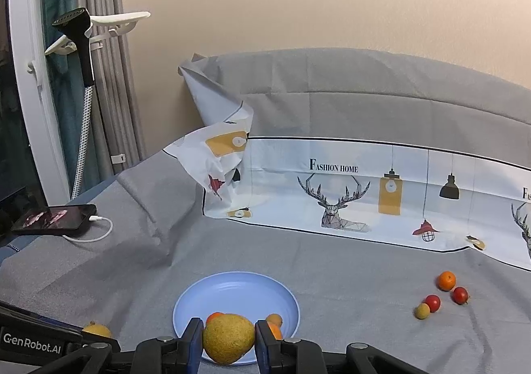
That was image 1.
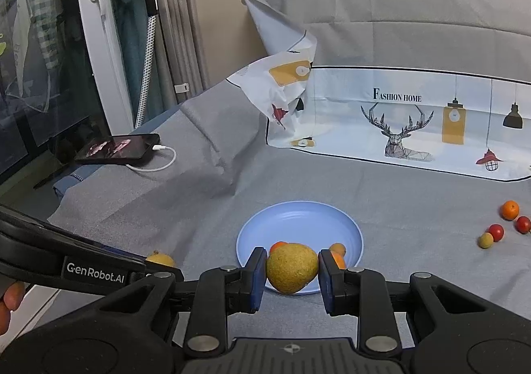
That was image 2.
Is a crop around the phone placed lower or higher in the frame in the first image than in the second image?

lower

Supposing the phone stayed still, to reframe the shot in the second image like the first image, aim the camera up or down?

up

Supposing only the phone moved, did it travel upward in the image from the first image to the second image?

yes

